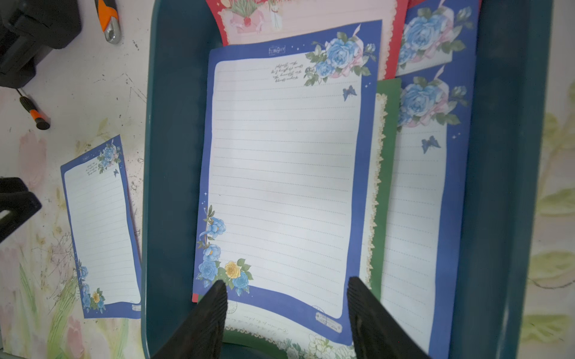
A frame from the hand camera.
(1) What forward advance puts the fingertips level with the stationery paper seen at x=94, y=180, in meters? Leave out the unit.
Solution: 0.219
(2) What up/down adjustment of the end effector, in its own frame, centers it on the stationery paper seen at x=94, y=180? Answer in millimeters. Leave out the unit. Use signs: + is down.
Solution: 62
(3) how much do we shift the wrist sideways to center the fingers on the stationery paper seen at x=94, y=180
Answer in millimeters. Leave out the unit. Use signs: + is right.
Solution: -306
